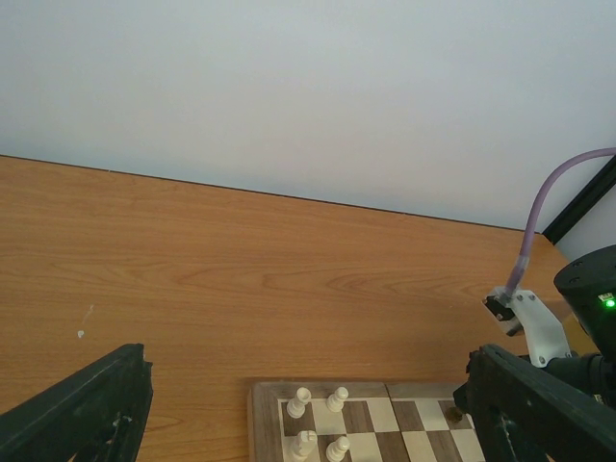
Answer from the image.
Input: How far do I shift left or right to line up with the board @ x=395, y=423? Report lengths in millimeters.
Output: It's 86 mm right.
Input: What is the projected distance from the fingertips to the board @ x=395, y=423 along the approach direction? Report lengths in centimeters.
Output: Around 18.6 cm to go.
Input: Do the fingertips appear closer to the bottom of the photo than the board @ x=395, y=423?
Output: No.
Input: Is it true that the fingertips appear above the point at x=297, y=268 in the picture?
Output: No.
